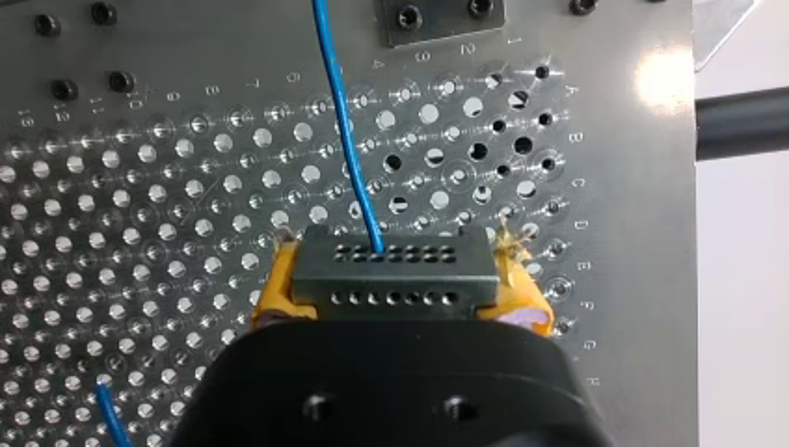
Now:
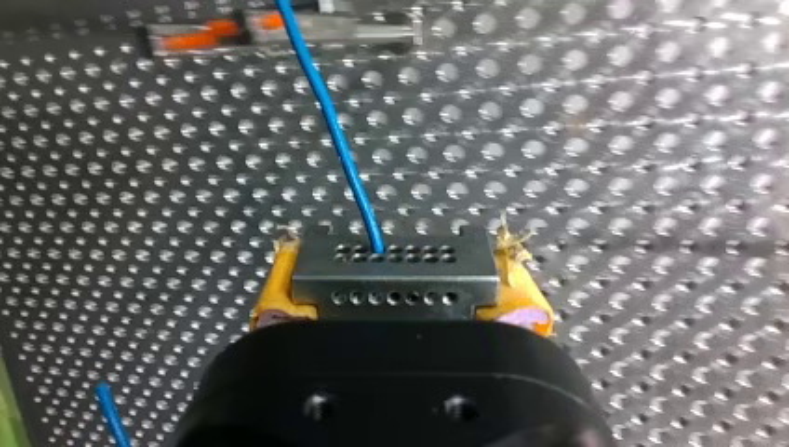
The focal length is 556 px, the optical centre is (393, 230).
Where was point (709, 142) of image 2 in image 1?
[138, 272]
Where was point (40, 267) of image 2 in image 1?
out of view
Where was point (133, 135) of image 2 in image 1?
out of view
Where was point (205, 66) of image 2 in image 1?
out of view
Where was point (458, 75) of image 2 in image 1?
out of view
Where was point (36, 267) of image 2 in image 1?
out of view
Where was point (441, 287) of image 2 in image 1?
moved
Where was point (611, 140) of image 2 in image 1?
[67, 274]
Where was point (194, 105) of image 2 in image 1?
out of view
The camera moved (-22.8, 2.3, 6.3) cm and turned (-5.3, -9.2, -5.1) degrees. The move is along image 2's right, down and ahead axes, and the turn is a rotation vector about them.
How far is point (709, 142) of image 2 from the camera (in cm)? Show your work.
Match in image 1: (138, 272)
Lens distortion: small
Without the rotation = (138, 272) rotated by (5.3, 9.2, 5.1) degrees = (239, 202)
Disparity in x = 239 - 709 = -470 px
Pixels from centre = 239 - 393 = -154 px
Depth = (focal length · move right - pixels from centre · move ahead) / disparity = (556 · (-22.8) - (-154) · 6.3) / (-470) = (-12676.8 - (-970.2)) / (-470) = -11706.6 / (-470) = 24.9 cm
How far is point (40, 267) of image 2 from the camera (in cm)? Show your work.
Match in image 1: out of view, so can't triangulate
Depth ≈ 41.7 cm
